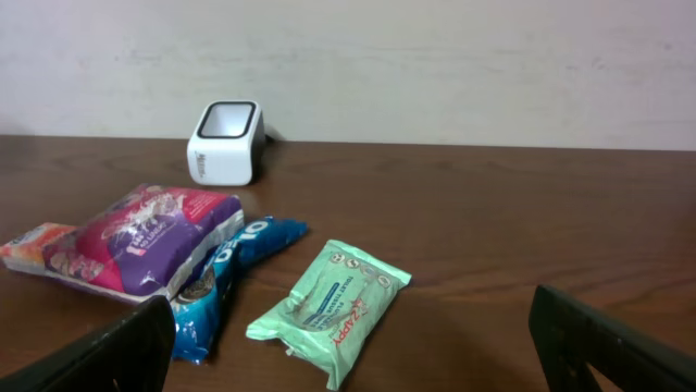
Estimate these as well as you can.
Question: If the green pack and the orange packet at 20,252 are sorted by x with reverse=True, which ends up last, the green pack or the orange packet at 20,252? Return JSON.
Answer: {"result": "the orange packet"}

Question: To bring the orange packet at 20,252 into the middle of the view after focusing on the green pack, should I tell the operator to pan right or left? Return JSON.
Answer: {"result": "left"}

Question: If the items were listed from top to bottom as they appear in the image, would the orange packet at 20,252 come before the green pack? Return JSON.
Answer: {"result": "yes"}

